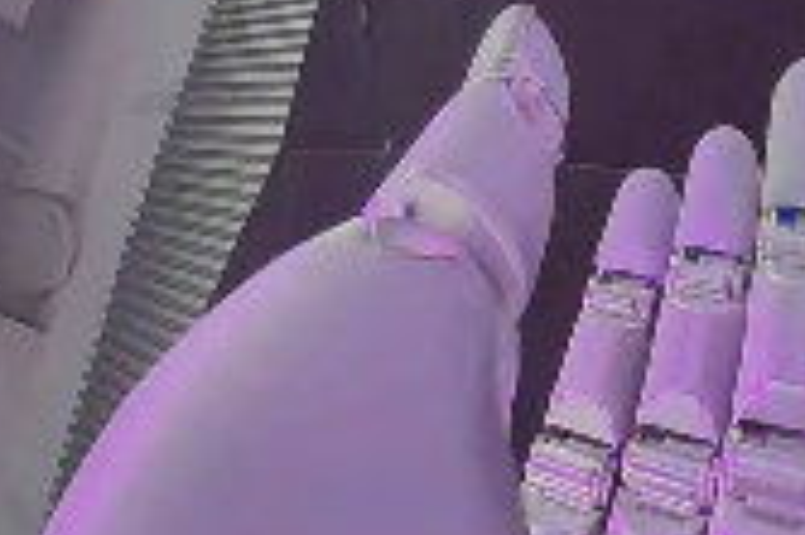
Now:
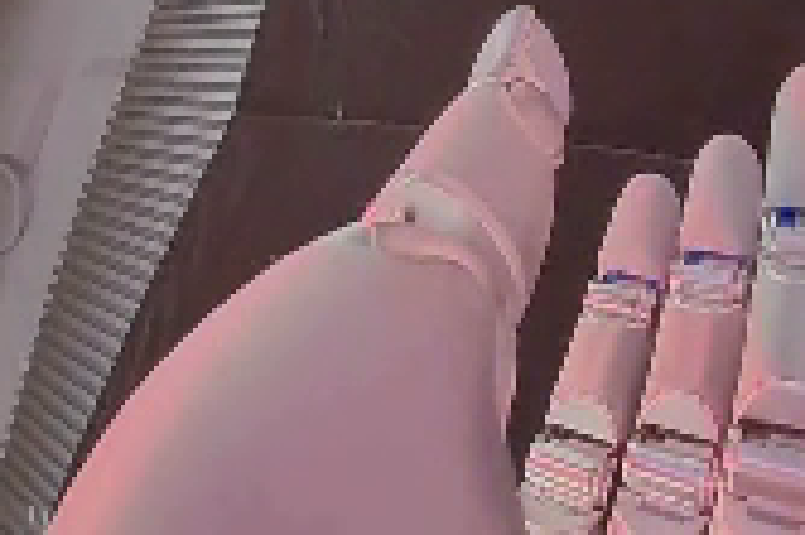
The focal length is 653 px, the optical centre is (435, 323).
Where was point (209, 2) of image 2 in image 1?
[253, 36]
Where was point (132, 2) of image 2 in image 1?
[176, 38]
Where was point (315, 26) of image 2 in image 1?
[361, 57]
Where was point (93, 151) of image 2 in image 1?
[141, 188]
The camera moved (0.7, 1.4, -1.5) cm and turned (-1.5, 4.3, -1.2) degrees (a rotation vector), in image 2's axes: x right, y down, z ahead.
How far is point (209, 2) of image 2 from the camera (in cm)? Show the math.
In image 1: (253, 36)
Lens distortion: too large to triangulate
Estimated depth: about 134.0 cm
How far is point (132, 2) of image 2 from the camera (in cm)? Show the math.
In image 1: (176, 38)
Lens distortion: too large to triangulate
Estimated depth: about 154.3 cm
